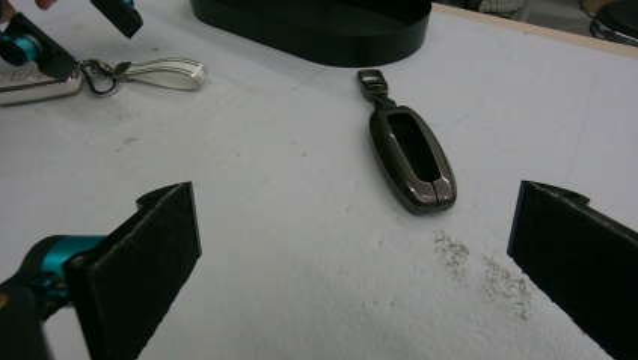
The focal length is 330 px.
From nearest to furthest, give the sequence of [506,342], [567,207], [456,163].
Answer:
[567,207], [506,342], [456,163]

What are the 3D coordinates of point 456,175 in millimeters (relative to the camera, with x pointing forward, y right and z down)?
(204, 85, -3)

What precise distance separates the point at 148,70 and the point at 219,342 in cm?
23.3

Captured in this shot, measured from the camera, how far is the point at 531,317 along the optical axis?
14.4 cm

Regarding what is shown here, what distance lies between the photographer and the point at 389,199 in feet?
0.63

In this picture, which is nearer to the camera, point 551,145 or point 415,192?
point 415,192

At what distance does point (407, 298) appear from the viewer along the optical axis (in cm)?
15.1

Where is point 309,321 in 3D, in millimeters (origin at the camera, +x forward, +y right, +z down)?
(145, -4, 63)

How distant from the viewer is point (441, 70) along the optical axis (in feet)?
0.95

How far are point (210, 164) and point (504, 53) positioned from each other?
28.8 centimetres

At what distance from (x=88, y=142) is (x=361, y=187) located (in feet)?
0.64

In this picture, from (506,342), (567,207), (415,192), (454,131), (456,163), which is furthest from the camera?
(454,131)

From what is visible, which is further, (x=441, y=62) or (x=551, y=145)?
(x=441, y=62)

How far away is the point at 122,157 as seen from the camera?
22.1cm

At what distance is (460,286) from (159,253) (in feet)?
0.45

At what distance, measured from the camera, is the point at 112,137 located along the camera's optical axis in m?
0.23

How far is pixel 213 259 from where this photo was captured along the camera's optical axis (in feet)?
0.55

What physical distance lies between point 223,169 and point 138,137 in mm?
77

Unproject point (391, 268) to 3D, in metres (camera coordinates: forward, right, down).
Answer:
(0.162, 0.036, 0.044)

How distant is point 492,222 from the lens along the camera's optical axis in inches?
7.07

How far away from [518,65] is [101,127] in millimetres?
352

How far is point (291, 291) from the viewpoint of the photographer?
155 mm

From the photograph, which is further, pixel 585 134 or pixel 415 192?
pixel 585 134
